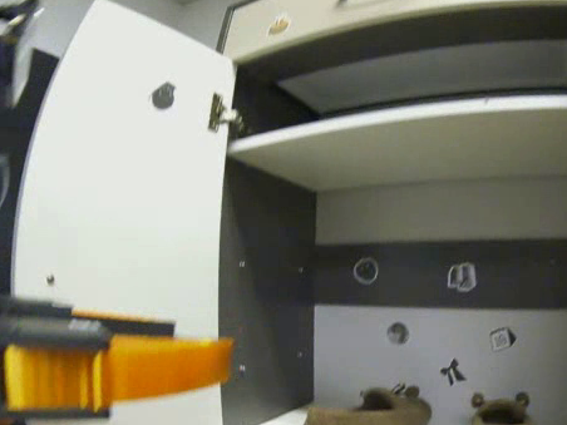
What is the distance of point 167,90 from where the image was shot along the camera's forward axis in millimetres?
468

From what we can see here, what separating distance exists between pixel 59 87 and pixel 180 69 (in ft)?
0.585

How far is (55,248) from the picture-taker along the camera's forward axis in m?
0.329

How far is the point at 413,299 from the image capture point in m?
0.593

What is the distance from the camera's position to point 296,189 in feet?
2.254

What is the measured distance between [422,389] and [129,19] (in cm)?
73.3

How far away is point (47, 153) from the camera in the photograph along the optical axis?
13.09 inches

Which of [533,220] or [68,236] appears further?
[533,220]

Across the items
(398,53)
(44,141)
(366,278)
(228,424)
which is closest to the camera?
(44,141)

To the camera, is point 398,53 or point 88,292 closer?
point 88,292

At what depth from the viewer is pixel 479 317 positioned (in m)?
0.527

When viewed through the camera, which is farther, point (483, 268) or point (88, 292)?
point (483, 268)

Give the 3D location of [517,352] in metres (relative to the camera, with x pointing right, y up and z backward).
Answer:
(0.343, -0.224, -0.480)

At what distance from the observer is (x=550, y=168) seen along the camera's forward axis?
1.587 ft

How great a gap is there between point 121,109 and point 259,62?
25.0cm

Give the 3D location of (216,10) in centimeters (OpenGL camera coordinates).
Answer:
(-34.8, 110.0, -166.3)

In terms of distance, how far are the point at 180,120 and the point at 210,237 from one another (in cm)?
17.2

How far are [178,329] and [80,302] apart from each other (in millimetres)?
130

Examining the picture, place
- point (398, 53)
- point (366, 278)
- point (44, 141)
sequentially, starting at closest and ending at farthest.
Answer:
1. point (44, 141)
2. point (398, 53)
3. point (366, 278)

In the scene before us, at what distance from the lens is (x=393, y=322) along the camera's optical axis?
23.66 inches

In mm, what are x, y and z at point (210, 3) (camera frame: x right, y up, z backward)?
(-399, 1202, -1724)

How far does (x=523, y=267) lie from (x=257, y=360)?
0.427m

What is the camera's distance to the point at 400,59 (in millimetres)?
547
